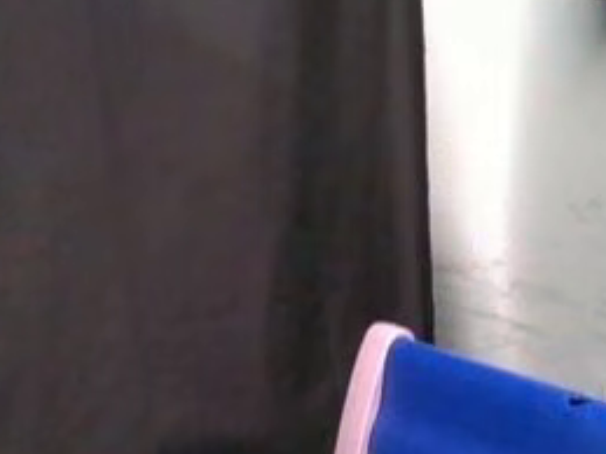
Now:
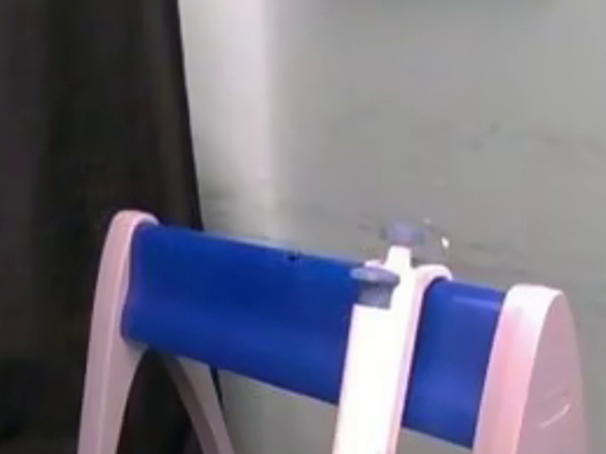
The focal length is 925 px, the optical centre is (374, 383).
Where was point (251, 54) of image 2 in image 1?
[492, 128]
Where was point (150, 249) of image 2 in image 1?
[407, 370]
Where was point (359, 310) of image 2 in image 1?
out of view
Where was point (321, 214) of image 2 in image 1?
[557, 296]
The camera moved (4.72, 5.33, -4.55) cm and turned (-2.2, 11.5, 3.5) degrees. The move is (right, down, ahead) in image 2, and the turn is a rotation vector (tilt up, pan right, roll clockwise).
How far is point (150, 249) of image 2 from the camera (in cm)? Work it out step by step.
Match in image 1: (407, 370)
Lens distortion: small
With the camera's turn undone = (407, 370) rotated by (2.2, -11.5, -3.5) degrees = (218, 338)
Disparity in y = 338 - 249 = 89 px
Pixels from centre = 338 - 383 = -45 px
Depth = (focal length * move down - pixels from centre * move ahead) / disparity = (925 * 5.33 - (-45) * (-4.55)) / 89 = (4930.25 - 204.75) / 89 = 4725.5 / 89 = 53.1 cm
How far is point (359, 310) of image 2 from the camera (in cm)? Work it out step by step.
Match in image 1: out of view, so can't triangulate
Estimated depth ~ 39.6 cm
